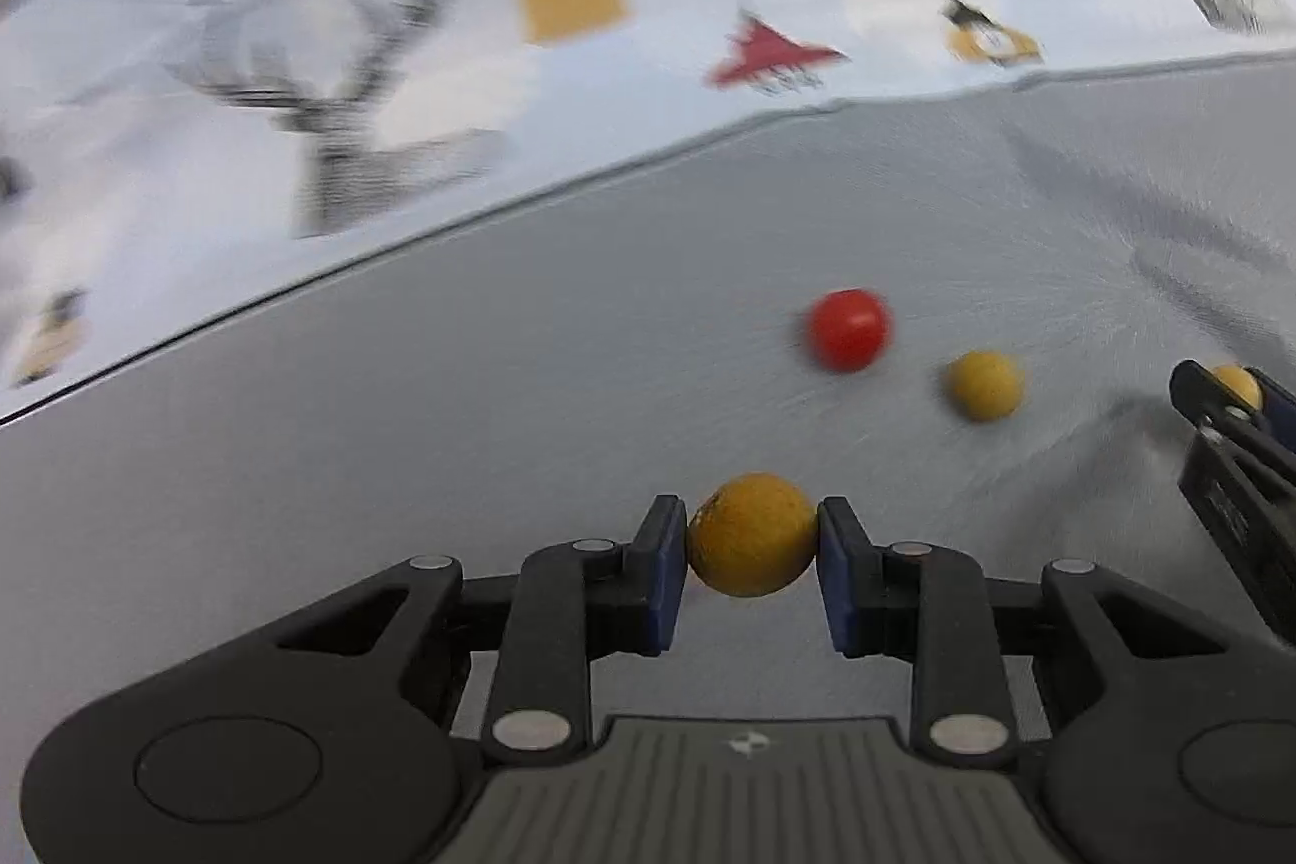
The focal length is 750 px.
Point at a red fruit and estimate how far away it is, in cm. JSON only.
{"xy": [852, 322], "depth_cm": 27.7}
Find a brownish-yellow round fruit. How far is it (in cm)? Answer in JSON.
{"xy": [752, 539], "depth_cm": 13.0}
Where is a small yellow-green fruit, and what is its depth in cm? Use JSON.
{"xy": [1229, 376], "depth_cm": 23.2}
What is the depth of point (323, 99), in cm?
37.5
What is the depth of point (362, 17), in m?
0.364
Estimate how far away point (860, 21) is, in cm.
41.5
